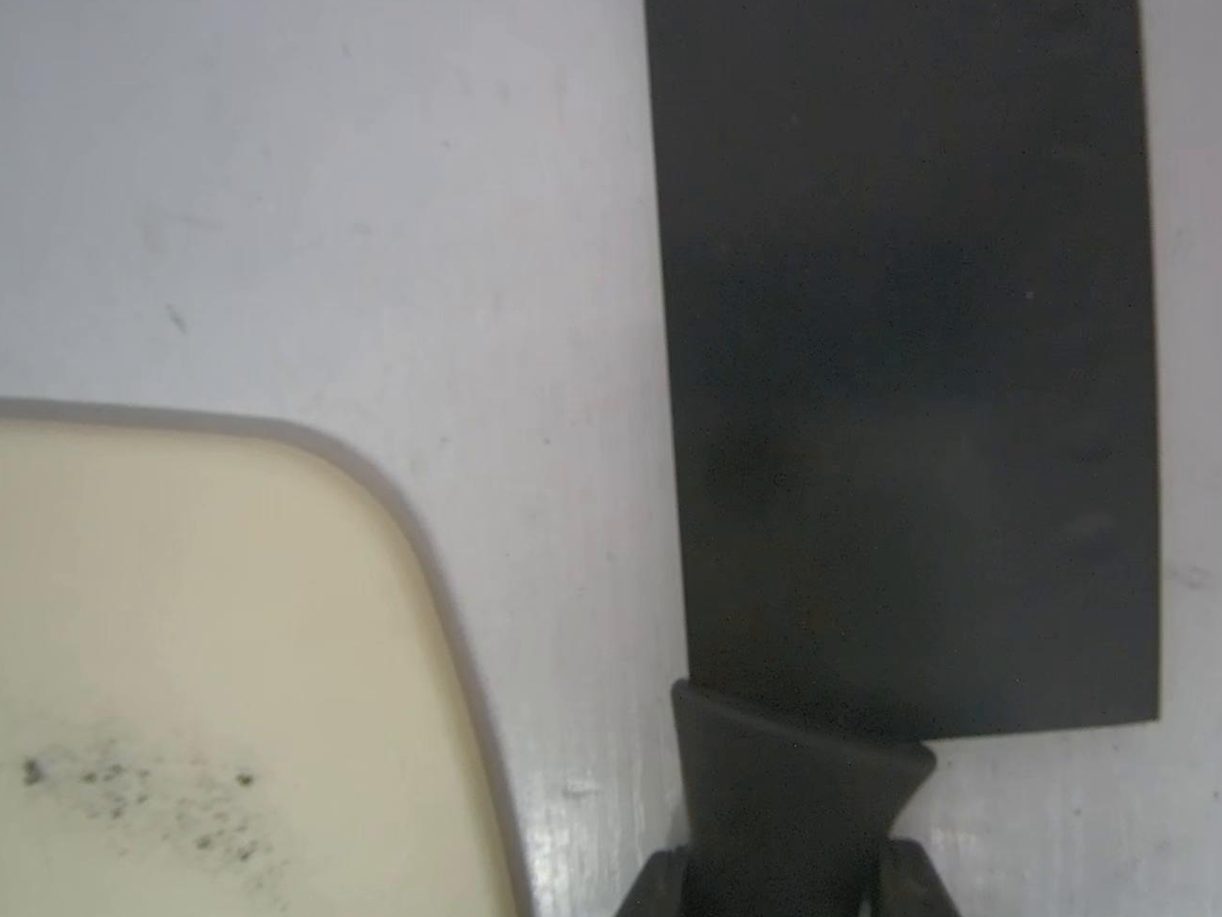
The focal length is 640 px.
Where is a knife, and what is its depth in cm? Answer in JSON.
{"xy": [911, 355], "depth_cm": 8.5}
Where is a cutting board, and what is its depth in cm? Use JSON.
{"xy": [121, 701], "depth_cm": 9.2}
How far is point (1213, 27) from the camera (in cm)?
8.1
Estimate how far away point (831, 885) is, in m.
0.083
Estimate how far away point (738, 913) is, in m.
0.084
